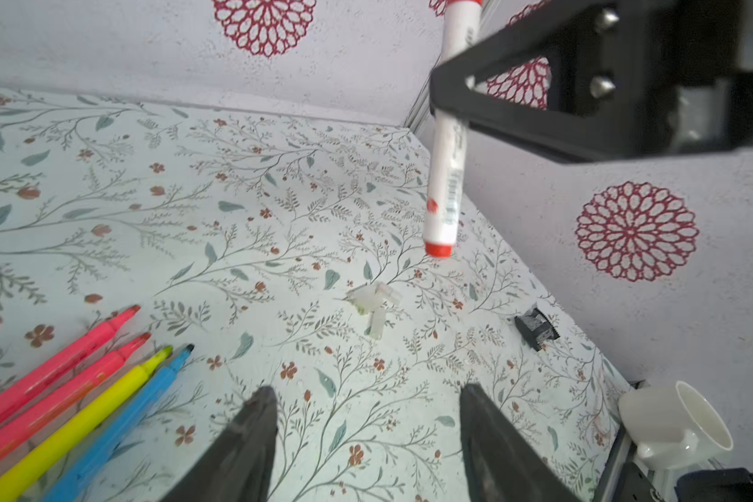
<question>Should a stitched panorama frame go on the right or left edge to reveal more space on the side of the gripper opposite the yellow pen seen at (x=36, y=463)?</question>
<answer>Right</answer>
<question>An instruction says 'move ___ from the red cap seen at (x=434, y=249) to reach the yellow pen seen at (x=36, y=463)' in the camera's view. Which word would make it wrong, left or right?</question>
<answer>Right</answer>
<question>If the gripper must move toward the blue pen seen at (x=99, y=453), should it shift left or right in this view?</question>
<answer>Left</answer>
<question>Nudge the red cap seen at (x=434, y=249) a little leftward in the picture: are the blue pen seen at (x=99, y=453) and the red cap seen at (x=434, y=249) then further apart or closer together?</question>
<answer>Closer together</answer>
